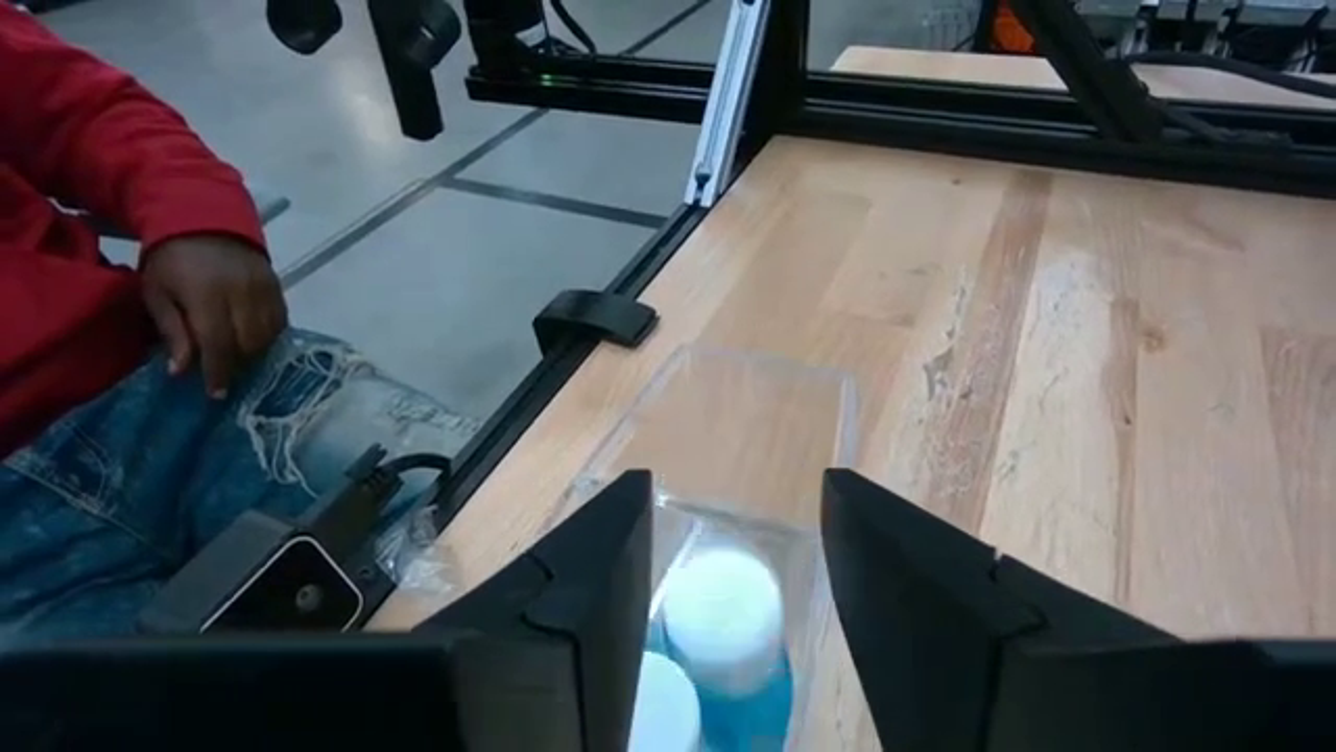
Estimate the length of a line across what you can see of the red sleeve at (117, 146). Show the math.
Physical size ≈ 10.6 cm
Edge pixels: (80, 207), (149, 95)
Apparent size = √((149 - 80)² + (207 - 95)²) = 132 px
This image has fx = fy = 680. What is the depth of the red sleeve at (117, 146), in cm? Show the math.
Depth = focal length · physical size / apparent size = 680 · 10.6 / 132 = 54.6 cm
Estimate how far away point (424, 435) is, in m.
0.590
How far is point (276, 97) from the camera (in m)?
3.024
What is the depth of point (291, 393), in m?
0.590
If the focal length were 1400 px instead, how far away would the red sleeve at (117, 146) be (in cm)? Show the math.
Depth = focal length · physical size / apparent size = 1400 · 10.6 / 132 = 112.4 cm
